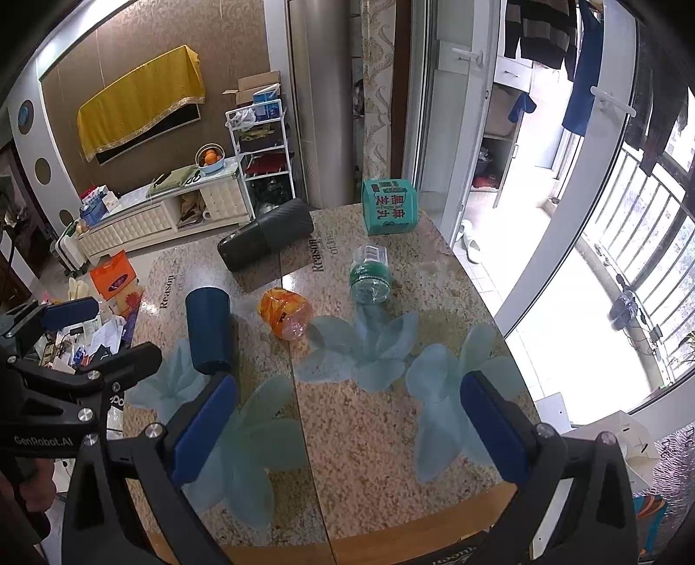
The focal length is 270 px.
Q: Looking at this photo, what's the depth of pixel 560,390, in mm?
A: Approximately 979mm.
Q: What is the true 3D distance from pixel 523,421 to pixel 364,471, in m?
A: That's roughly 0.261m.
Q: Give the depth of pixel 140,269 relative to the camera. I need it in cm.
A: I'd say 151.3cm.
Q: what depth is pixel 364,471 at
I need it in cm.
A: Pixel 364,471 sits about 27.0cm away.
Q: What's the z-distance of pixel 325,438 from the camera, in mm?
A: Somewhere near 296mm.
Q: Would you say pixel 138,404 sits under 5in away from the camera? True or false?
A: false
